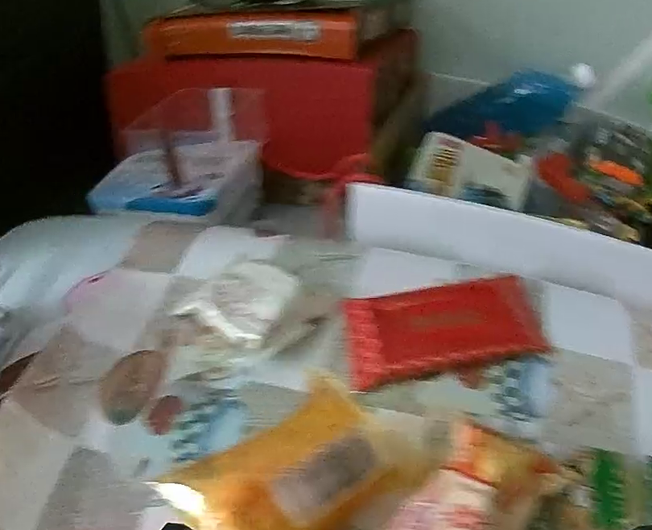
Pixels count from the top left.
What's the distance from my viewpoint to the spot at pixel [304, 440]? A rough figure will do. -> 18 centimetres
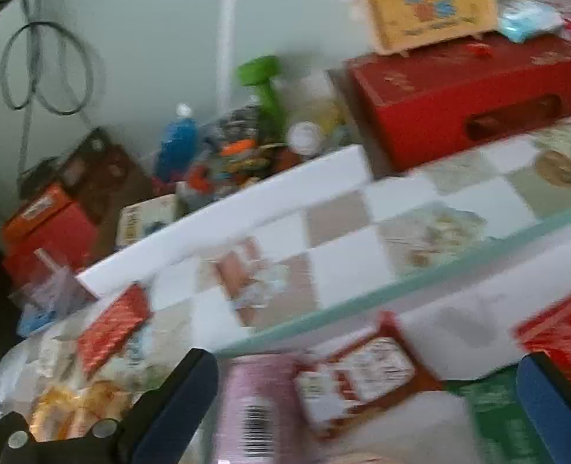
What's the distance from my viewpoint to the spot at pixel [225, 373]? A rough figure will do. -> 25 centimetres
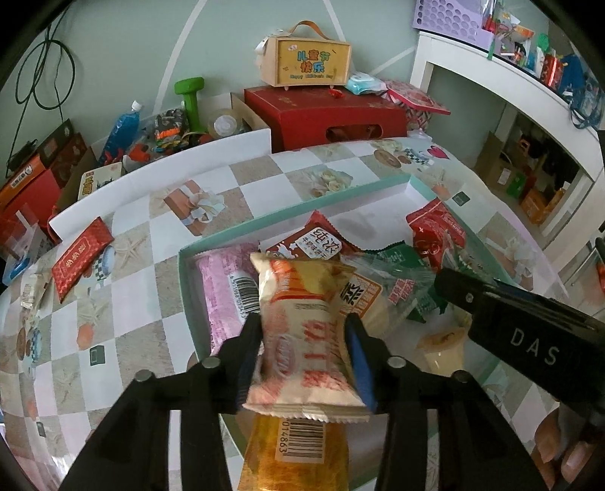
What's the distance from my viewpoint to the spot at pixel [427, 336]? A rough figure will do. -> 17 centimetres
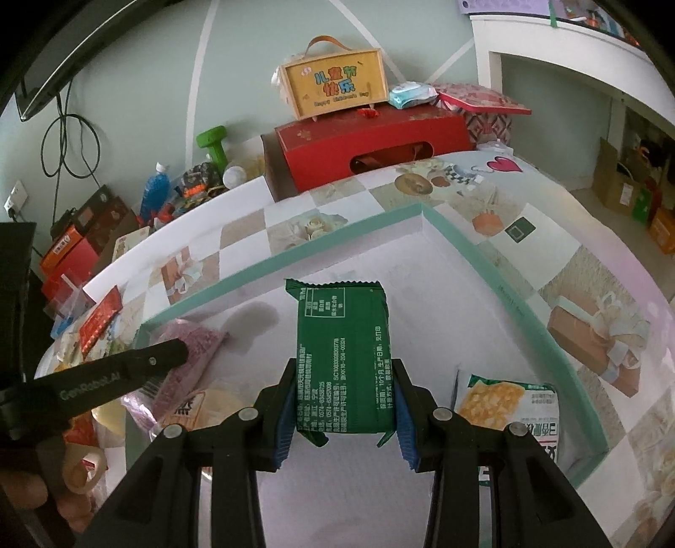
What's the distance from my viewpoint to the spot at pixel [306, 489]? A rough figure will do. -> 12 centimetres
